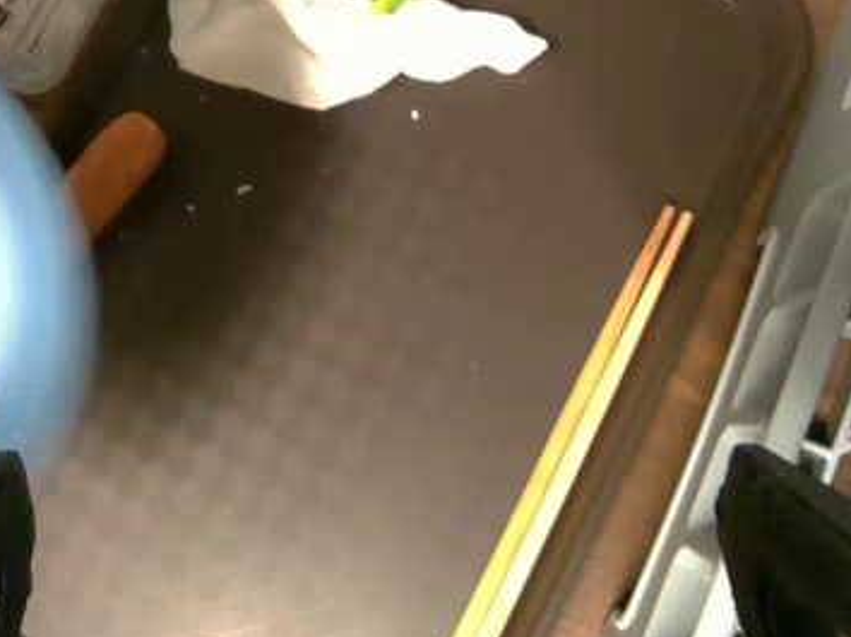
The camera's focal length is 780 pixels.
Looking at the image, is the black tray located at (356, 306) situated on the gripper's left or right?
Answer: Left.
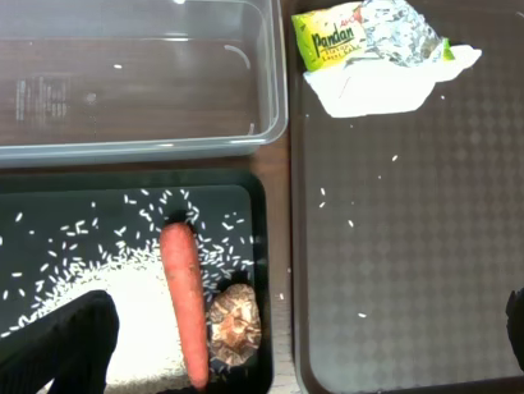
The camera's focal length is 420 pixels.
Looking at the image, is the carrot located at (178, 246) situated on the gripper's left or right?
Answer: Left.
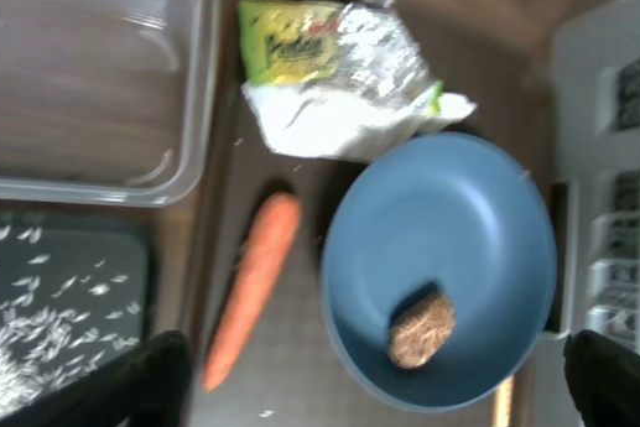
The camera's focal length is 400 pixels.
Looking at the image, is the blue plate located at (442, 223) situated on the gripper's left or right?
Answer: Right.
